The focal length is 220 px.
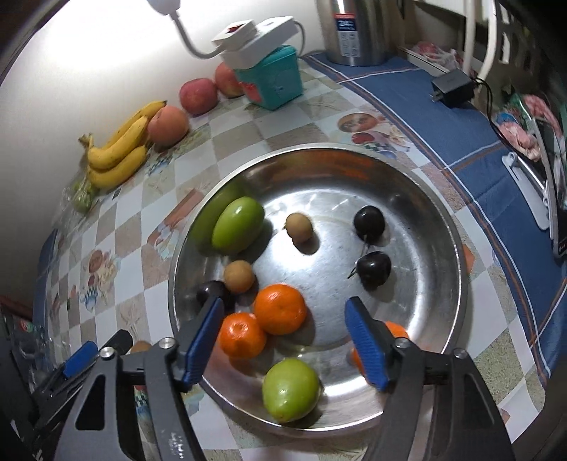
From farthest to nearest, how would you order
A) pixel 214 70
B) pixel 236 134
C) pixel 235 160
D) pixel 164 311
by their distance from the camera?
1. pixel 214 70
2. pixel 236 134
3. pixel 235 160
4. pixel 164 311

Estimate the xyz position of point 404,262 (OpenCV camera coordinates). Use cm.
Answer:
(9.9, 1.5, 15.6)

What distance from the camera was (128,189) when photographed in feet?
0.98

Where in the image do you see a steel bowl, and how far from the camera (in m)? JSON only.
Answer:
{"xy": [439, 248], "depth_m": 0.134}

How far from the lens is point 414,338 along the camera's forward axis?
128mm

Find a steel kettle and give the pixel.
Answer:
(354, 32)

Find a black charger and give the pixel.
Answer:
(453, 87)

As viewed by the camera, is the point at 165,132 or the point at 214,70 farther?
the point at 214,70

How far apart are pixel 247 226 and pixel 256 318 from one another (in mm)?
73

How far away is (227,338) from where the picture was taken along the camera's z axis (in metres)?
0.14

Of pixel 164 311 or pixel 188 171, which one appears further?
pixel 188 171

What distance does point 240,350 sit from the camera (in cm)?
13.8

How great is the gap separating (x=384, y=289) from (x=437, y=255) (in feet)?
0.17

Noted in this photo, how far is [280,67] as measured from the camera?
0.22 m

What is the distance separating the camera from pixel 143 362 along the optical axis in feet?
0.21

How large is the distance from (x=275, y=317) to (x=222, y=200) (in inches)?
4.61

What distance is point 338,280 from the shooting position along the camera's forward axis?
167 millimetres

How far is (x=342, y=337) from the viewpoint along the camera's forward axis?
0.15 metres

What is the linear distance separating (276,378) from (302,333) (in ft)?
0.16

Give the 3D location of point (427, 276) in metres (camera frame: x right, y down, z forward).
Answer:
(0.113, 0.025, 0.141)
